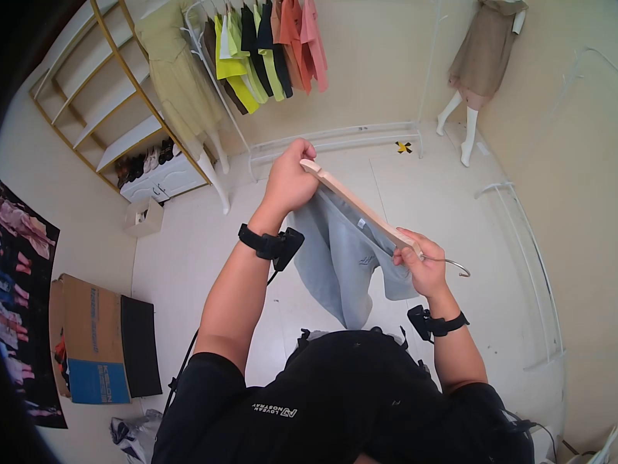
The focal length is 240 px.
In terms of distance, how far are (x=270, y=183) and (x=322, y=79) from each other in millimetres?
1099

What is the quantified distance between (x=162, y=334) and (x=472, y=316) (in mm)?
2351

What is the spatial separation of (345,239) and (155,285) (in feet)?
6.312

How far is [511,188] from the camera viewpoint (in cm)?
128.0

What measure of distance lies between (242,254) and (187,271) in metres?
1.643

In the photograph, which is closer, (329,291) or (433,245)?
(433,245)

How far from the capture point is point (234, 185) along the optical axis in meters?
2.019

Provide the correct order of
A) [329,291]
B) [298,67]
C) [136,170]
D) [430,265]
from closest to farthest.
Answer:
[430,265] → [329,291] → [298,67] → [136,170]

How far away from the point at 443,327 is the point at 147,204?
92.05 inches

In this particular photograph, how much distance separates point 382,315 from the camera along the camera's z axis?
125.5 centimetres

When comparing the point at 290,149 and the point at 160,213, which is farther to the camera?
the point at 160,213

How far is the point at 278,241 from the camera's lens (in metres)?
0.361

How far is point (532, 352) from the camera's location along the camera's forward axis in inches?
33.53

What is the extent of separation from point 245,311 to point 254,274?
0.056 meters

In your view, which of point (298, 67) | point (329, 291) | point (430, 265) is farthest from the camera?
point (298, 67)

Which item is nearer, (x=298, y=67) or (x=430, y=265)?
(x=430, y=265)

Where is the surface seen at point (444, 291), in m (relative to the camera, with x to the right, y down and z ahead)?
(0.212, 0.096, 0.326)

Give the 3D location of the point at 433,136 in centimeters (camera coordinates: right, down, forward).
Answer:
(105.4, -85.5, 175.7)

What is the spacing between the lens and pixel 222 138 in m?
1.725

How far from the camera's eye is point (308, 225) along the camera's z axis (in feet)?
1.501

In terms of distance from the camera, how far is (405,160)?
1705mm

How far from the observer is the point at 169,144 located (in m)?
1.696

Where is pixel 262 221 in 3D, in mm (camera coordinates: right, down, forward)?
(-66, -15, 334)
